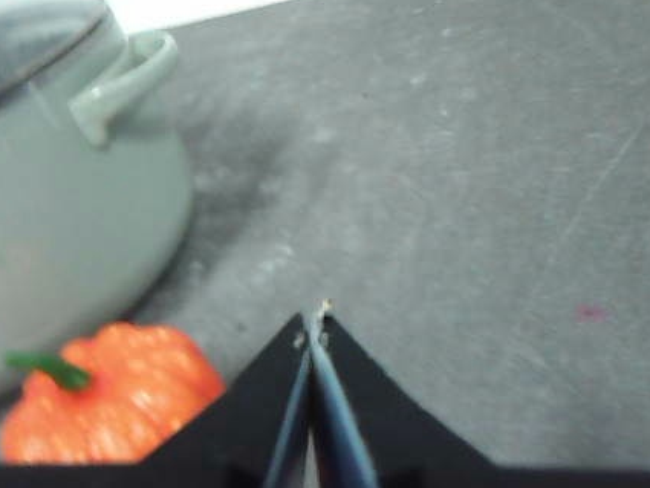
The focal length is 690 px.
Compute the distance along the gripper's forward axis from the finger tips to the orange pumpkin. Measure in centimetres. Answer: 9.1 centimeters
Compute the distance along the gripper's forward axis from the finger tips to the pot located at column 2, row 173. Measure in centimetres. Answer: 15.9 centimeters
Tell me how to nudge the arm so it's aiming right at the orange pumpkin. Measure in centimetres. Answer: 6.7 centimeters to the left, then 8.0 centimeters down
lateral delta fingertips to the pot
Measure in centimetres. Answer: 12.9 centimeters to the left
